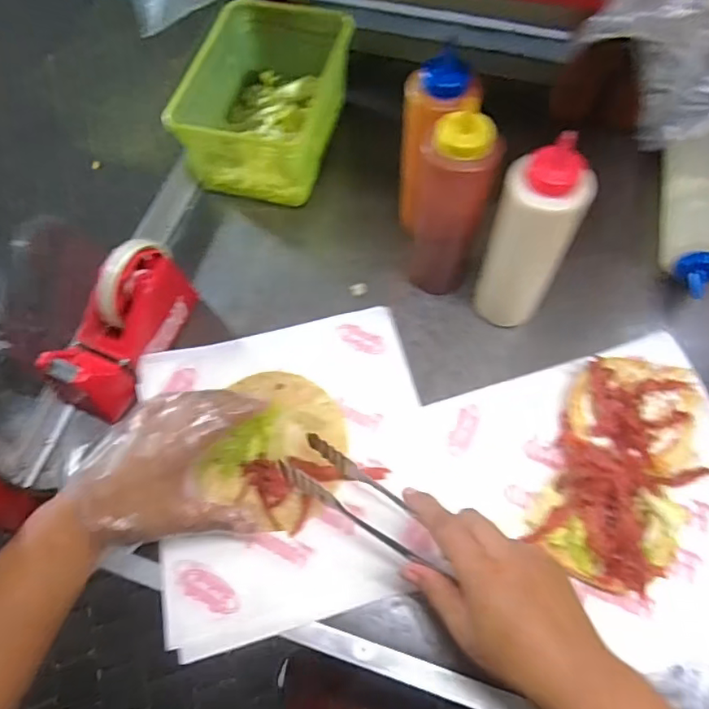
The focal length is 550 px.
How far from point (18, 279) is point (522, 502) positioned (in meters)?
2.171

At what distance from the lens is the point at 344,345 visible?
554mm

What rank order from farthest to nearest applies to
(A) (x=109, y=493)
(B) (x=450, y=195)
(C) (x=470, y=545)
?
(B) (x=450, y=195) > (A) (x=109, y=493) > (C) (x=470, y=545)

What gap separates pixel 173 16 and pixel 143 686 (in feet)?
4.866

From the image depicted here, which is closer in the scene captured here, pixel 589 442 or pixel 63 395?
pixel 589 442

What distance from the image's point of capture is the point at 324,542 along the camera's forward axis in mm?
472

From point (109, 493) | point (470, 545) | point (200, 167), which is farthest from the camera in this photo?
point (200, 167)

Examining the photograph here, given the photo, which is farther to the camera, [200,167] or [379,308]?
[200,167]

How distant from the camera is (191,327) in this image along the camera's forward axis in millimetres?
586

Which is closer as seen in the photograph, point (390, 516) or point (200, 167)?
point (390, 516)

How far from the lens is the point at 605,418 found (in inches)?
18.99

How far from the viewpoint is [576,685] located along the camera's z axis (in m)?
0.325

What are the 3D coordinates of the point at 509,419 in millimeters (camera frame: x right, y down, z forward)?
(143, 61, 518)

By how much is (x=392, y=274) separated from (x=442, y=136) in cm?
18.9

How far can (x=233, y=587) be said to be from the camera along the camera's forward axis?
461 millimetres

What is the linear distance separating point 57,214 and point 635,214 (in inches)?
83.56

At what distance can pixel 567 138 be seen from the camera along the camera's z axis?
1.289 feet

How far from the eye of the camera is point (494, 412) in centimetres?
52.1

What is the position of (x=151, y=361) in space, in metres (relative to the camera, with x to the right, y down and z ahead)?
(-0.197, 0.007, 0.532)

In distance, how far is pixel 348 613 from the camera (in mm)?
449

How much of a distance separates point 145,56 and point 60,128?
0.428 m

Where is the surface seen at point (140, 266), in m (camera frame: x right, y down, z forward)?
(-0.205, -0.084, 0.527)

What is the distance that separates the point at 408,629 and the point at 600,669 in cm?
15.7
